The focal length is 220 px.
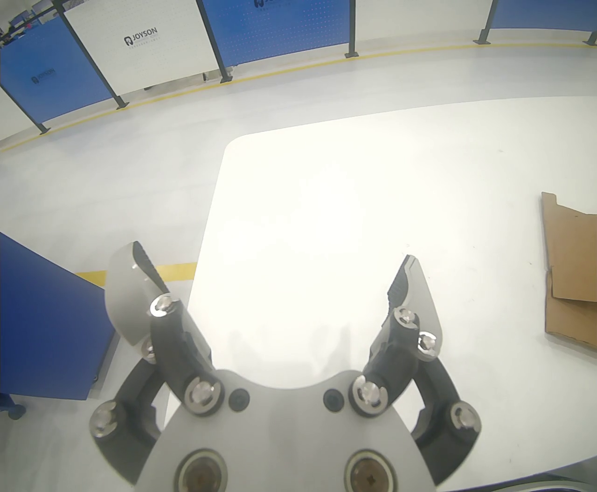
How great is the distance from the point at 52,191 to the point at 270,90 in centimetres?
234.8

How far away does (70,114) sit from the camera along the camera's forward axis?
3.04m

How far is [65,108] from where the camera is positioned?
9.554ft

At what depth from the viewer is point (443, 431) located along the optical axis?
0.06 metres

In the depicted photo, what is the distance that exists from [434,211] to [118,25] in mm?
3634

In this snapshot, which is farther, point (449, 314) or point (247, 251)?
point (247, 251)

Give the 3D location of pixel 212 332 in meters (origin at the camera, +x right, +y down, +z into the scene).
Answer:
(-0.094, 0.105, 0.269)

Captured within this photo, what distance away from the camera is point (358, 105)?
181.8cm

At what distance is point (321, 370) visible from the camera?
228 millimetres

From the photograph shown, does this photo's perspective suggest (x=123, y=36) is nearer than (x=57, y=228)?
No

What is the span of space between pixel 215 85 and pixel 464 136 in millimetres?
3118

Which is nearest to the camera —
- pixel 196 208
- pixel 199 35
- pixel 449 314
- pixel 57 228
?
pixel 449 314

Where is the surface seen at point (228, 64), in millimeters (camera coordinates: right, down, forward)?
(-746, -2203, 2603)

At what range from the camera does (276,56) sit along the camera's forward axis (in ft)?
8.36

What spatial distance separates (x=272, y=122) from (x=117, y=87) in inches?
99.60

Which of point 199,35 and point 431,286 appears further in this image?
point 199,35

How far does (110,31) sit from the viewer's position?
2194 mm

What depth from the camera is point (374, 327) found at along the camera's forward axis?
24.3 cm

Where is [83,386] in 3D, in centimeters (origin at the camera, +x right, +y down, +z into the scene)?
(-79.6, 54.3, 79.5)

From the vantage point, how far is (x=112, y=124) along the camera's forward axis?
260.3 cm

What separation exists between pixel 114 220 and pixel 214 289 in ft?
5.50

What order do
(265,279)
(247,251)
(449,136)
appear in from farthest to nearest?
1. (449,136)
2. (247,251)
3. (265,279)

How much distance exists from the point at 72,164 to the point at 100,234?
1440 millimetres
